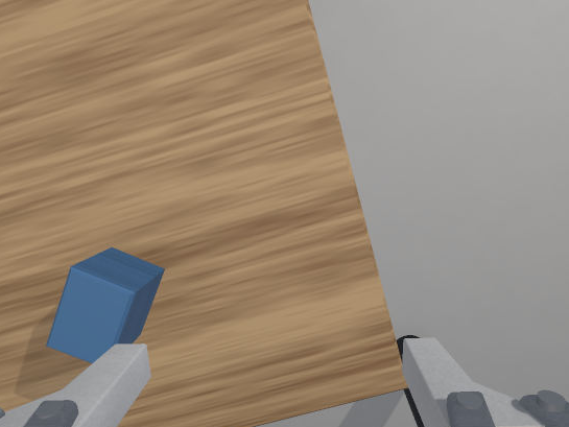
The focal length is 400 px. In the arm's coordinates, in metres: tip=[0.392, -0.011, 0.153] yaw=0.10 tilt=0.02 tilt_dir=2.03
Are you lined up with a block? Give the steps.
Block: pixel (103, 304)
Where the gripper would land: (294, 255)
Error right in the image ≈ -0.081 m
Error up in the image ≈ -0.011 m
Image right, in the arm's axes = (cos(yaw), sin(yaw)) = (cos(0.10), sin(0.10)) = (0.995, 0.100)
Image up, in the arm's axes = (-sin(yaw), cos(yaw)) = (-0.100, 0.995)
Move = error right * image right + error up * image up = -0.081 * (0.995, 0.100) + (-0.011) * (-0.100, 0.995) = (-0.079, -0.019) m
Target = tip + move = (0.392, -0.011) + (-0.079, -0.019) = (0.313, -0.030) m
Length of the move = sqrt((-0.079)^2 + (-0.019)^2) = 0.081 m
Lined up (within 0.02 m)? 0.081 >= 0.02, so no
